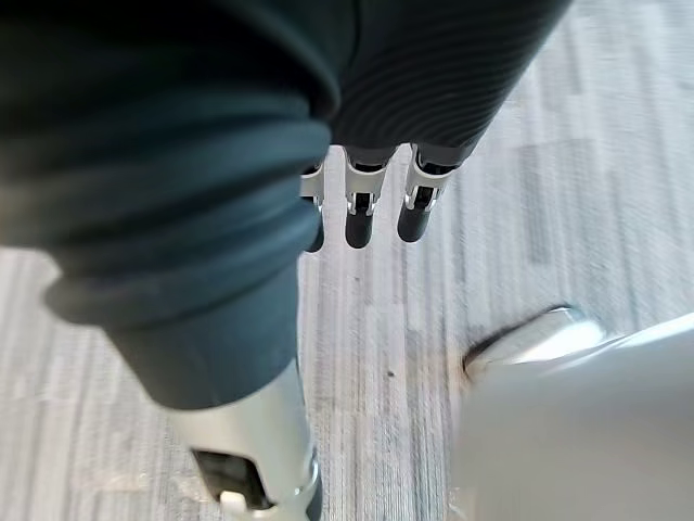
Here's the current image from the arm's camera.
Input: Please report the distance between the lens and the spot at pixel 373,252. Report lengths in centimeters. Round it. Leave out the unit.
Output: 59
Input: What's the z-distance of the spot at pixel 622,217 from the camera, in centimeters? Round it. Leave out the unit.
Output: 49
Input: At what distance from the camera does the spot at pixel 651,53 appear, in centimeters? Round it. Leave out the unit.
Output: 52
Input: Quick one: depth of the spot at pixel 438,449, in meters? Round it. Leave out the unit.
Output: 0.50
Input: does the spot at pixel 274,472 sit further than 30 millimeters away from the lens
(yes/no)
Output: yes
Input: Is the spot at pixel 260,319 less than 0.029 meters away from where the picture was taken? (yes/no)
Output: no
